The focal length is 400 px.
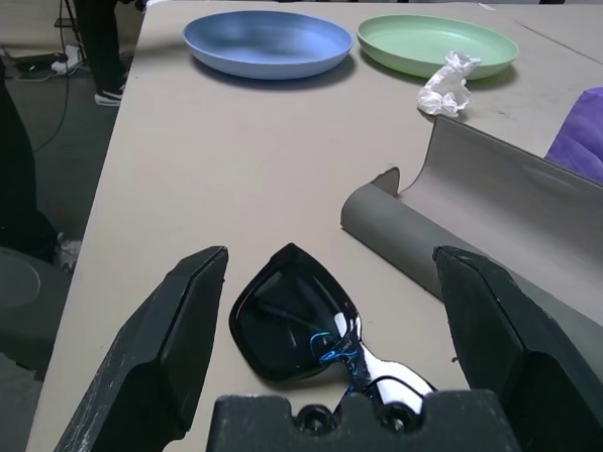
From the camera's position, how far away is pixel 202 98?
1.201 feet

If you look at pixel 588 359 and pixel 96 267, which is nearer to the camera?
pixel 588 359

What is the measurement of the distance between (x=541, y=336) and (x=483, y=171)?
194 millimetres

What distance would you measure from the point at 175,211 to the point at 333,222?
0.099m

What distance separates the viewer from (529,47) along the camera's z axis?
0.569 meters

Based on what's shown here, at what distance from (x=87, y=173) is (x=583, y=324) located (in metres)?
1.493

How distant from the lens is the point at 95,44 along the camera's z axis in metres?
1.540

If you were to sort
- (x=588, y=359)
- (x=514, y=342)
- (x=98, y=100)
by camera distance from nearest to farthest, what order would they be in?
(x=514, y=342), (x=588, y=359), (x=98, y=100)

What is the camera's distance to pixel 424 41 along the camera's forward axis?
1.721ft

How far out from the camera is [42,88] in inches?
71.89

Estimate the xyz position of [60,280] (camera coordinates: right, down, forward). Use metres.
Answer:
(-0.233, 0.053, 0.376)

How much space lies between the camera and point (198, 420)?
15.5 centimetres

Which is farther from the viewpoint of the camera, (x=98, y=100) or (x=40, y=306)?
(x=98, y=100)

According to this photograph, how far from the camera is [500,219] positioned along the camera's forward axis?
258 mm

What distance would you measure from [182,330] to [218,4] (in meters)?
0.636

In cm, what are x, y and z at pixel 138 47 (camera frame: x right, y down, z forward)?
(-18.4, -20.2, 44.5)

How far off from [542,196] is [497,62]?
1.024ft

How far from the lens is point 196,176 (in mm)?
274

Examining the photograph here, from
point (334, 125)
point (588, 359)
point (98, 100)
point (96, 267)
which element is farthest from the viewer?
point (98, 100)

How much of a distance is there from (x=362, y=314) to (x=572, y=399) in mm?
131

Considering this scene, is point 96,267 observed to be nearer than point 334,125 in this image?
Yes

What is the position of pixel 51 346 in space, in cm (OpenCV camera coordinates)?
(-23.1, 11.2, 35.9)

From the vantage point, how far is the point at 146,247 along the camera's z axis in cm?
22.0
